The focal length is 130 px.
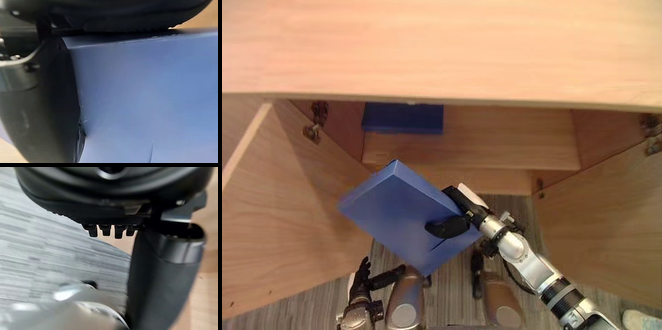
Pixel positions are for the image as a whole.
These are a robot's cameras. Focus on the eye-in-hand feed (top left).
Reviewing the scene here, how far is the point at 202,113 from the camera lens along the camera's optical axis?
8.5cm

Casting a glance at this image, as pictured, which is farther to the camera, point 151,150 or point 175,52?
point 151,150

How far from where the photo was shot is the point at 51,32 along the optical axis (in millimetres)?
60

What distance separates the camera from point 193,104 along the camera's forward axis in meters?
0.082

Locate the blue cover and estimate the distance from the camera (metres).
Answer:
[158,105], 0.083 metres

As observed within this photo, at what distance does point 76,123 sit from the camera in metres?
0.081

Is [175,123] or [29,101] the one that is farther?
[175,123]

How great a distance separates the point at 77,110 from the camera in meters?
0.081

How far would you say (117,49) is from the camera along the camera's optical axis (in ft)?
0.231

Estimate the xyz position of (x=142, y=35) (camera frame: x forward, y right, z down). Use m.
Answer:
(0.070, 0.018, -0.025)

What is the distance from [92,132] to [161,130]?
0.050 m

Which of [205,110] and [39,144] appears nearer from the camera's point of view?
[39,144]

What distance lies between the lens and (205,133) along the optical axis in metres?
0.093

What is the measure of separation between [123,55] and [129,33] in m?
0.012

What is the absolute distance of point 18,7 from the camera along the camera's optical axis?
0.047m

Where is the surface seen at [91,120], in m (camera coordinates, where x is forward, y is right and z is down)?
(0.091, -0.013, 0.028)

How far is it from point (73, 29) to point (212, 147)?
0.427 feet

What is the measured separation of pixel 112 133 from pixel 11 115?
0.065 m
